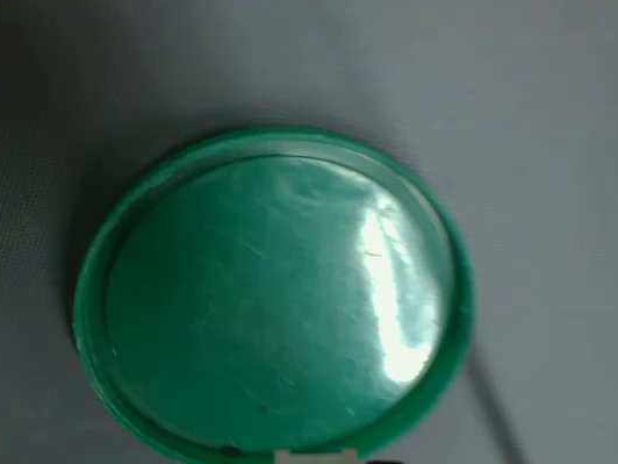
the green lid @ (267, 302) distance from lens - 16 centimeters
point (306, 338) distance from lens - 16 centimeters
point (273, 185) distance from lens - 15 centimeters
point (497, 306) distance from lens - 17 centimeters
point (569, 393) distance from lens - 18 centimeters
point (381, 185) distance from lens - 15 centimeters
